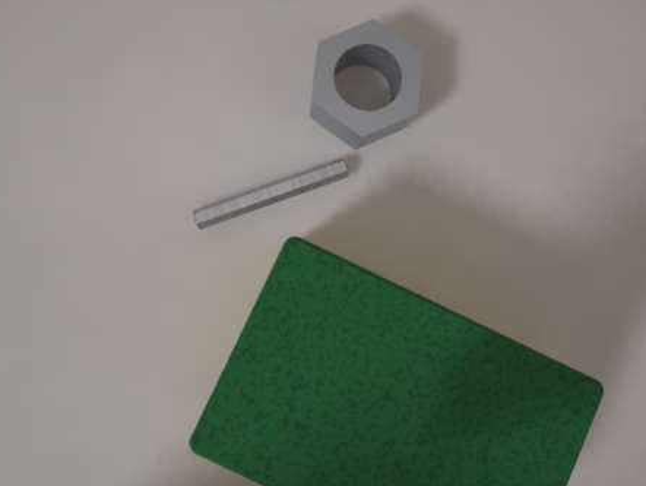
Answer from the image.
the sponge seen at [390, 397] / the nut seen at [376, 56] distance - 10.4 centimetres.
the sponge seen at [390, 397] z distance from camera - 14.4 centimetres.
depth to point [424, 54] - 19.3 centimetres.
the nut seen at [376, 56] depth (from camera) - 18.2 centimetres.
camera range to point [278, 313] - 14.3 centimetres.
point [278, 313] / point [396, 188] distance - 6.8 centimetres.
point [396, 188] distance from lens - 18.9 centimetres.
